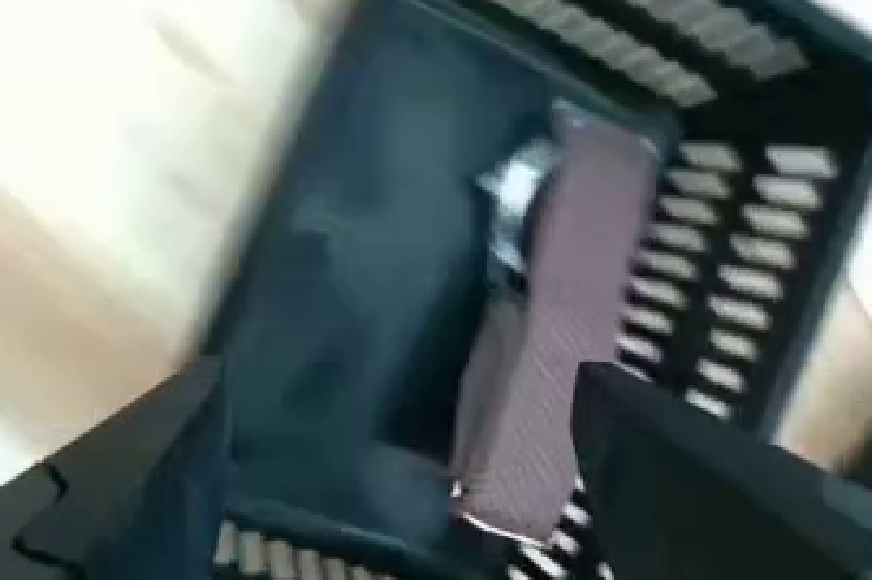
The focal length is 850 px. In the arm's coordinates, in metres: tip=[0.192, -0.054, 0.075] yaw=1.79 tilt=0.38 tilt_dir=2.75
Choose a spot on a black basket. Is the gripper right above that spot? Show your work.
Black basket: pixel (363, 248)
Where the gripper would land: (286, 316)
Gap right in the picture ≈ 0.019 m
Gap up in the picture ≈ 0.015 m
Picture right, in the arm's axes = (cos(yaw), sin(yaw)) = (cos(1.79), sin(1.79)) = (-0.217, 0.976)
Picture up, in the arm's axes = (-sin(yaw), cos(yaw)) = (-0.976, -0.217)
Move = gap right · picture right + gap up · picture up = 0.019 · (-0.217, 0.976) + 0.015 · (-0.976, -0.217) = (-0.019, 0.015) m
Goal = tip + move = (0.192, -0.054) + (-0.019, 0.015) = (0.173, -0.039) m
Length of the move = √((-0.019)² + 0.015²) = 0.024 m
Lined up (within 0.02 m)? 0.024 ≥ 0.02, so no
